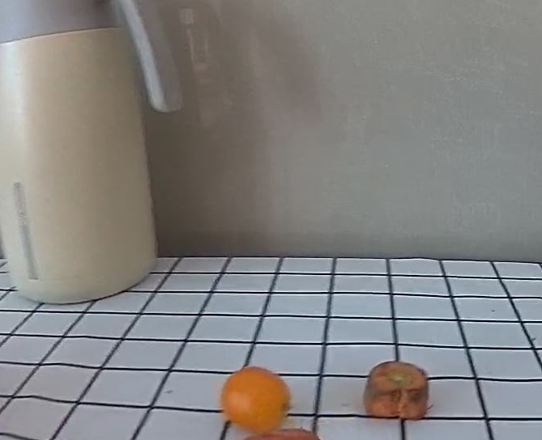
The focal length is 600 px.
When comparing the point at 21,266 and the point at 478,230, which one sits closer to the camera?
the point at 21,266

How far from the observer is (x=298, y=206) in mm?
561

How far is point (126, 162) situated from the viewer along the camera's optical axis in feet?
1.534

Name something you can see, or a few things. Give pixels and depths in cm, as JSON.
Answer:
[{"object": "grey lid", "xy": [44, 6], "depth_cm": 41.4}, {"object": "brownish cut fruit", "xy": [398, 389], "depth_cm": 29.7}]

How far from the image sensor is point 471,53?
501 mm

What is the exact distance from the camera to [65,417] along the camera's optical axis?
0.318m

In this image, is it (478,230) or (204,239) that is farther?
(204,239)

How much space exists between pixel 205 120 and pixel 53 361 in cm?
26.5

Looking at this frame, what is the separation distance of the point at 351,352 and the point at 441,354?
5.8 cm

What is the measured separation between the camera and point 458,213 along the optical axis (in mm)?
540

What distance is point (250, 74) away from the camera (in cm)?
53.5

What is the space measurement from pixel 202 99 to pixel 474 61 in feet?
0.803

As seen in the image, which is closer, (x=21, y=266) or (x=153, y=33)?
(x=153, y=33)

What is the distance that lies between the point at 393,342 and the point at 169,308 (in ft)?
0.559

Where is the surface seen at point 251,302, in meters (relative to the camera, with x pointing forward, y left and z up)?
(0.457, 0.015, -0.062)

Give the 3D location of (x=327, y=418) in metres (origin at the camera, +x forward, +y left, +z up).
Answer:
(0.309, -0.030, -0.105)

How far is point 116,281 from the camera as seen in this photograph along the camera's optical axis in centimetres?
47.5

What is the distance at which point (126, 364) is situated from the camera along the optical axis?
0.374 m
